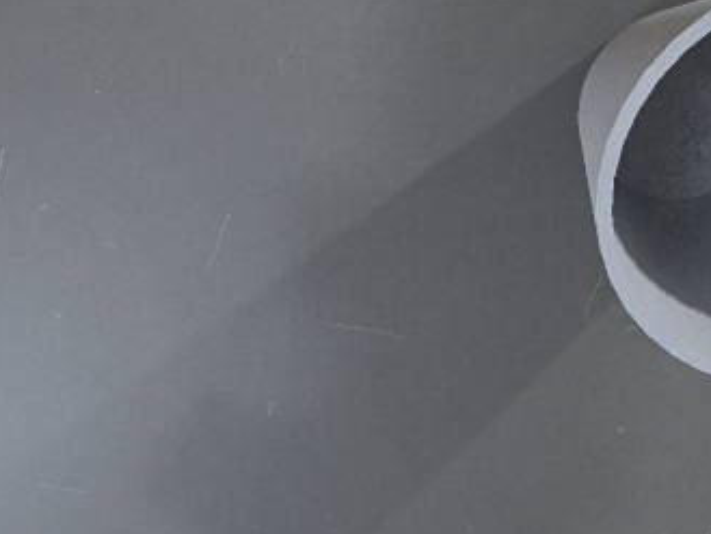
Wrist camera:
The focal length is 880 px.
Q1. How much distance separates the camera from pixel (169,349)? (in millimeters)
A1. About 290 mm.

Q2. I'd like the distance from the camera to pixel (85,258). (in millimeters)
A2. Pixel (85,258) sits about 281 mm away.

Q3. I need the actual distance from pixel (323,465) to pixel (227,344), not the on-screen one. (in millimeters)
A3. Just about 54 mm.

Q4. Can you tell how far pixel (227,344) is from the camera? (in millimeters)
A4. 288 mm from the camera.

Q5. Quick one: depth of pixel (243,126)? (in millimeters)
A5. 263 mm or so.

